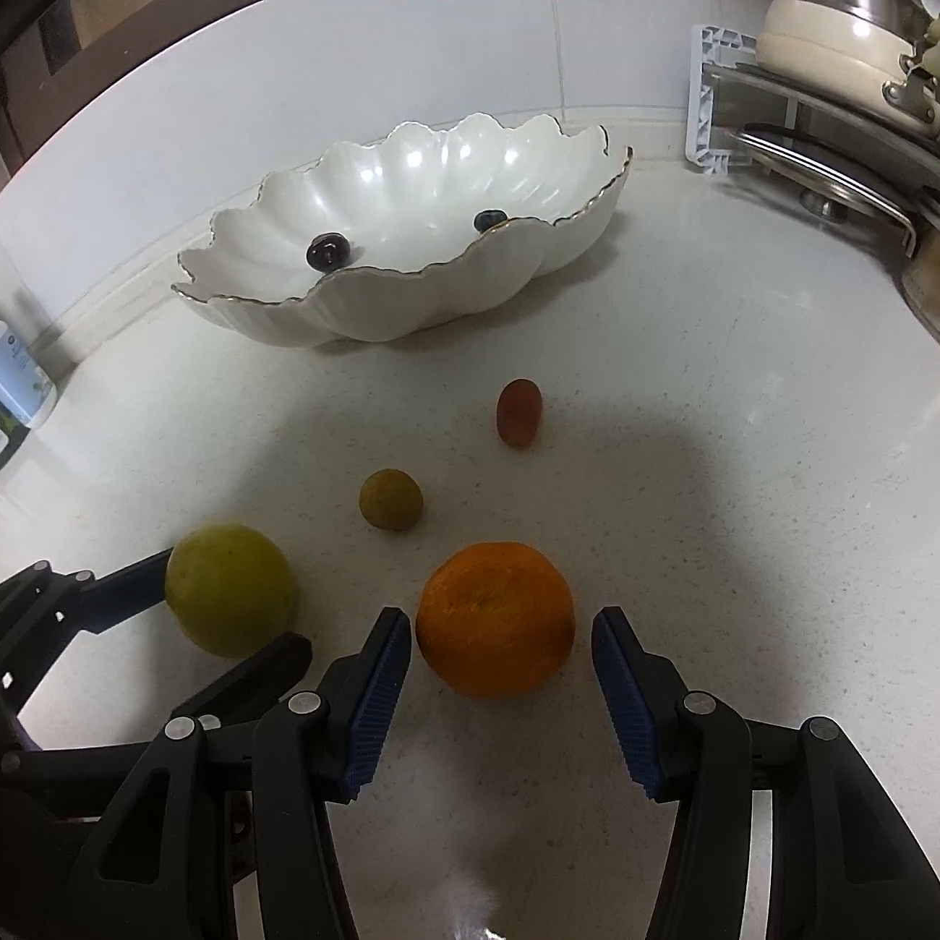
Q1. Quick one: the orange fruit at (496, 612) narrower than 2 cm?
A1. nope

Q2. Taking the orange fruit at (496, 612) as the reference point, is the green fruit at (231, 588) to the right or to the left in the picture?
A2. left

